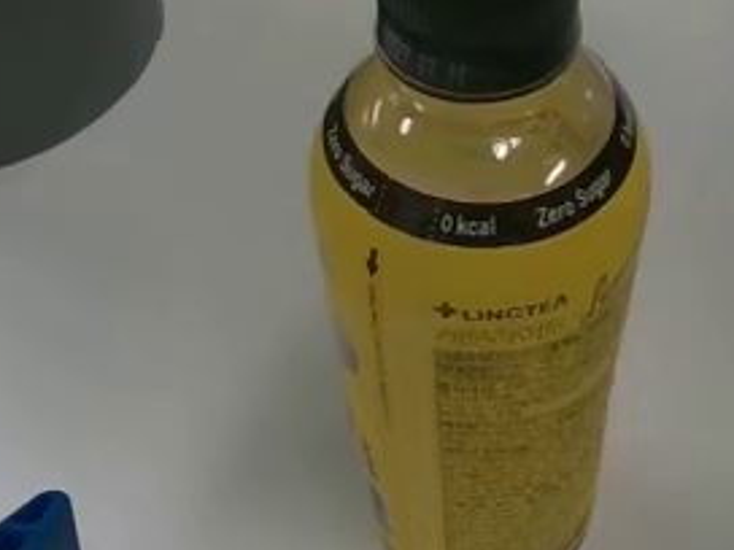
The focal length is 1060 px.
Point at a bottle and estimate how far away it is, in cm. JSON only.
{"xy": [481, 217], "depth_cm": 16.9}
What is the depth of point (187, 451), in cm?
32.7
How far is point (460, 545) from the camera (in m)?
0.261
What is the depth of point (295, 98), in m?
0.422
